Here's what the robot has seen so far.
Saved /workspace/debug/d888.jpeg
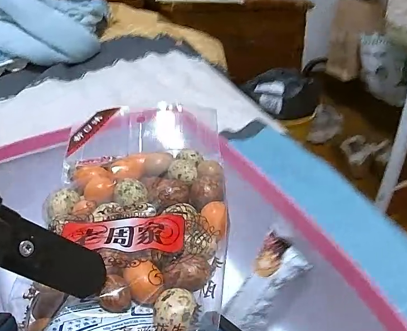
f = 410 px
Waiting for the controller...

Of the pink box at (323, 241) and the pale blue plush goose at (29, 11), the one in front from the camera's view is the pink box.
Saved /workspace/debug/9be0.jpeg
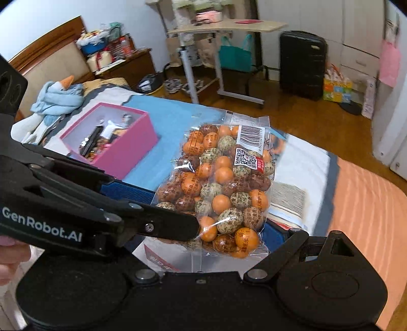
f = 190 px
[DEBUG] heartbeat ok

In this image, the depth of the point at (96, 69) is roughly 111.4 cm.
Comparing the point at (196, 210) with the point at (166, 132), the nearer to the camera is the point at (196, 210).
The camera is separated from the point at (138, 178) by 47.0 cm.
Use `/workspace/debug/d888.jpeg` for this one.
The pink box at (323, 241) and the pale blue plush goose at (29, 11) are 74.3 cm apart.
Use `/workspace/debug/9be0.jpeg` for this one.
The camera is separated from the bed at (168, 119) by 60.6 cm.
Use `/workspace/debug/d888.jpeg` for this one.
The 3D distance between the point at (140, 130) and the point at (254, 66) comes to 101.7 cm.
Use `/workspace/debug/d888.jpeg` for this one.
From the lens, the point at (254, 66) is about 118.7 cm away.
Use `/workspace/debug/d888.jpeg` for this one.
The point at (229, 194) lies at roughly 33.7 cm from the camera.
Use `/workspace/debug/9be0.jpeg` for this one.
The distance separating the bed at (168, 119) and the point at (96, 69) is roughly 106.1 cm.
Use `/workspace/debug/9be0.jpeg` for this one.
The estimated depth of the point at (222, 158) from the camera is 15.7 cm.
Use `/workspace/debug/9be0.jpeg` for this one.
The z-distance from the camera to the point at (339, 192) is 32.5 cm.
